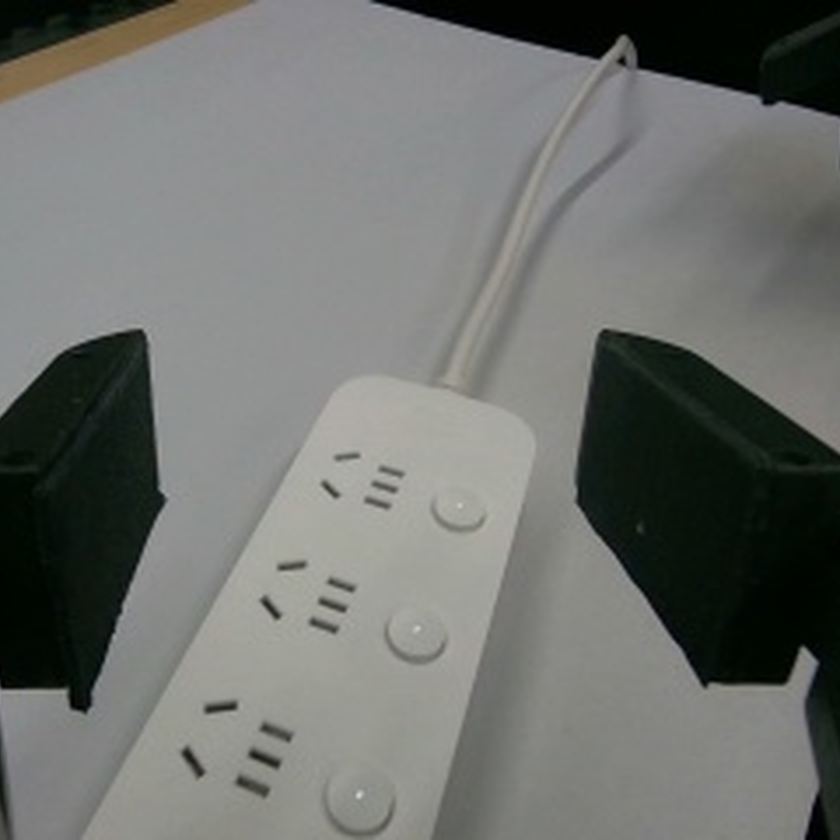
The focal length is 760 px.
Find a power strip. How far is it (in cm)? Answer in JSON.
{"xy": [295, 743], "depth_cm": 17.3}
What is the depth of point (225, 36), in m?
0.568
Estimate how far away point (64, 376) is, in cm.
9.4
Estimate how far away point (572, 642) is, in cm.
22.3
